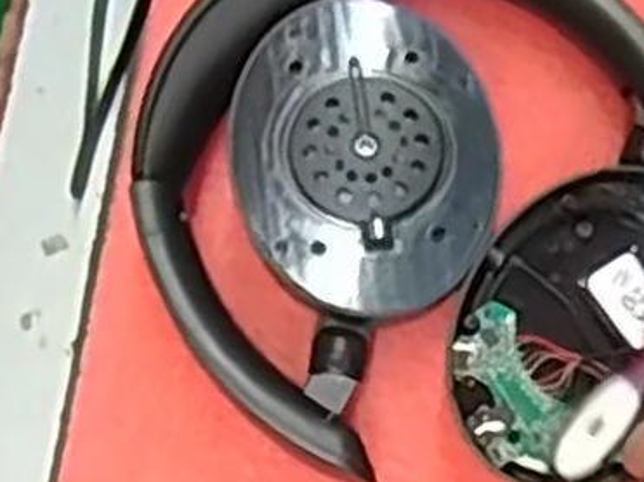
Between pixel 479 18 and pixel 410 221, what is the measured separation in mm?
82

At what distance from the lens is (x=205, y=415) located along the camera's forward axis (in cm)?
34.4

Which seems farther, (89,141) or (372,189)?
(89,141)

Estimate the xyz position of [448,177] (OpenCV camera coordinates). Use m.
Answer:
(0.034, -0.017, 0.329)

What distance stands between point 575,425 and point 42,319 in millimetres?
158

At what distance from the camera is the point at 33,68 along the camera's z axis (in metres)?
0.387

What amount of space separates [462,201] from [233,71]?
0.071 meters

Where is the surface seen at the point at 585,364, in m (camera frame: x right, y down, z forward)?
(0.071, 0.033, 0.325)

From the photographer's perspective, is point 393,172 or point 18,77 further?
point 18,77

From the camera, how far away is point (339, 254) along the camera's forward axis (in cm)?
32.3

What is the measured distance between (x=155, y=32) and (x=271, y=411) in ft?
0.412

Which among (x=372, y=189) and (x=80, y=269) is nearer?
(x=372, y=189)

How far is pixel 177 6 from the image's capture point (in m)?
0.376

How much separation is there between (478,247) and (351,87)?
5.5 cm

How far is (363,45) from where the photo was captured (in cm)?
33.9

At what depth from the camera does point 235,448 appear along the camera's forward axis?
341 millimetres

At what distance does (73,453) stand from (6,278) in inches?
2.28

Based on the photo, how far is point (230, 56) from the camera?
1.111ft

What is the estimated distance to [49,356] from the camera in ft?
1.199

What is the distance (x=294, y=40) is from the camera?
0.341m

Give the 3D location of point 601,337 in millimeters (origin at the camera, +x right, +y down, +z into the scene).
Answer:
(77, 27, 334)
